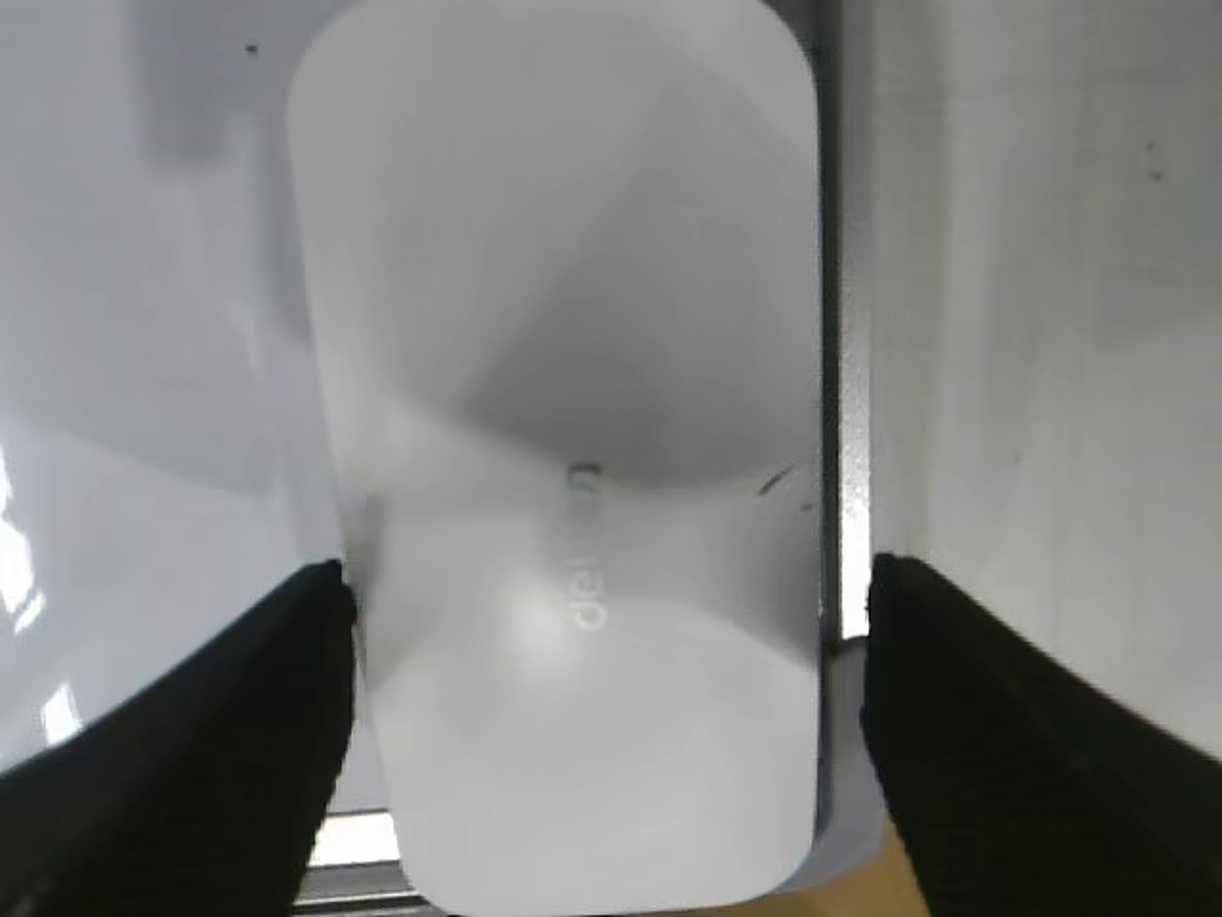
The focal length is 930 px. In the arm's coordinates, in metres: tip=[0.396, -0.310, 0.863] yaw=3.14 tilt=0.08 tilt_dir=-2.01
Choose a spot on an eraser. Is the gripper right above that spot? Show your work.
Eraser: pixel (564, 438)
Spot straight below the gripper: (606, 620)
Gap right in the picture ≈ -0.005 m
Gap up in the picture ≈ 0.025 m
Picture right, in the arm's axes = (cos(yaw), sin(yaw)) = (cos(3.14), sin(3.14)) = (-1.000, 0.002)
Picture up, in the arm's axes = (-sin(yaw), cos(yaw)) = (-0.002, -1.000)
Move = gap right * picture right + gap up * picture up = -0.005 * (-1.000, 0.002) + 0.025 * (-0.002, -1.000) = (0.005, -0.025) m
Goal = tip + move = (0.396, -0.310) + (0.005, -0.025) = (0.401, -0.335) m
Length of the move = sqrt(0.005^2 + (-0.025)^2) = 0.025 m
Lined up (within 0.02 m)? 0.025 >= 0.02, so no
